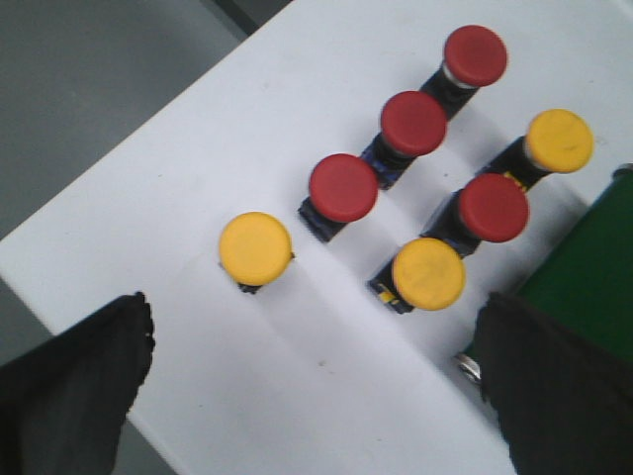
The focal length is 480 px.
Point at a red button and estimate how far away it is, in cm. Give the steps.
Position in the image: (343, 183)
Edge pixels: (343, 153), (343, 222)
Apparent size = 222 - 153 = 69 px
Real size ≈ 3.7 cm
Depth = focal length × real size / apparent size = 480 × 3.7 / 69 = 25.7 cm
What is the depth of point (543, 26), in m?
0.377
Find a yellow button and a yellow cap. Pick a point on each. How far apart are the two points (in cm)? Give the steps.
Yellow button: pixel (427, 271), depth ≈ 25.4 cm
Yellow cap: pixel (255, 246), depth ≈ 25.0 cm
Difference in the image plane ≈ 9.1 cm
Depth difference = 25.4 - 25.0 = 0.4 cm
Total distance = √(difference in the image plane² + depth difference²) = √(9.1² + 0.4²) = 9.1 cm
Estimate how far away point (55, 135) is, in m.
1.084
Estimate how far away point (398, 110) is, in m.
0.273
